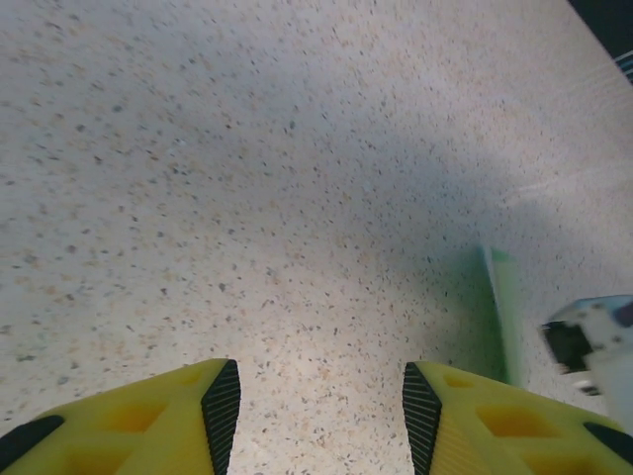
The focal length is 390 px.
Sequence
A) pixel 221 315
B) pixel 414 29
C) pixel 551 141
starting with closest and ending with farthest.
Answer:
pixel 221 315 → pixel 414 29 → pixel 551 141

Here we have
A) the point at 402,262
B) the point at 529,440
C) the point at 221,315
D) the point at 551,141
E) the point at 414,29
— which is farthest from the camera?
the point at 551,141

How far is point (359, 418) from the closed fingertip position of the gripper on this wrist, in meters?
0.151

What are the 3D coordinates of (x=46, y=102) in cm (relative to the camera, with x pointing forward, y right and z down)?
(16.3, -11.5, -5.7)

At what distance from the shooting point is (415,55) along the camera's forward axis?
1.023 feet

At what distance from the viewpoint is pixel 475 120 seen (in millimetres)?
345

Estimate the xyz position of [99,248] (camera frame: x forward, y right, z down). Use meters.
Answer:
(0.164, -0.093, 0.005)

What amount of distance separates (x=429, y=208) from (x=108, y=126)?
216 mm

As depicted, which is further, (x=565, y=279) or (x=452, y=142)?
(x=565, y=279)

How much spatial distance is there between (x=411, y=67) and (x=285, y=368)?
0.248m

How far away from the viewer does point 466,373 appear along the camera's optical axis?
0.261ft

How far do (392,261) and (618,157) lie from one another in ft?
1.579

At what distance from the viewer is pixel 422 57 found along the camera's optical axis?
0.316 m

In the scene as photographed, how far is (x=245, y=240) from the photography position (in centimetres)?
20.3

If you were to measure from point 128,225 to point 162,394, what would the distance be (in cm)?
12.2

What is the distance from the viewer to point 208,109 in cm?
20.3

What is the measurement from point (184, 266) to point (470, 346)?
0.220 m

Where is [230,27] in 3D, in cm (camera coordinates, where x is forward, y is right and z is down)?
(21.9, -4.9, -12.0)

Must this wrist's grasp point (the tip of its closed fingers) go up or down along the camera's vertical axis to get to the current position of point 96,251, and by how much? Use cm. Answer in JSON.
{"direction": "up", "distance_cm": 2.8}

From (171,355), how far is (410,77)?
0.263 m

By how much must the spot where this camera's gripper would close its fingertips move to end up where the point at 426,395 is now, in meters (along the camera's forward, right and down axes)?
(-0.017, 0.021, -0.003)

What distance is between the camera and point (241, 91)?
0.216 m

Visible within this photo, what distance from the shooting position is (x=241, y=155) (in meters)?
0.210

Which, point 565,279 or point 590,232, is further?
point 590,232

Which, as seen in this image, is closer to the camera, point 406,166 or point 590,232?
point 406,166

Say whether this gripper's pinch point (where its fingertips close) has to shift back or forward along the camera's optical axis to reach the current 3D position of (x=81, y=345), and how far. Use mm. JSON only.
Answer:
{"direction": "forward", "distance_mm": 62}

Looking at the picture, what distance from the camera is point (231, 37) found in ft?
0.717
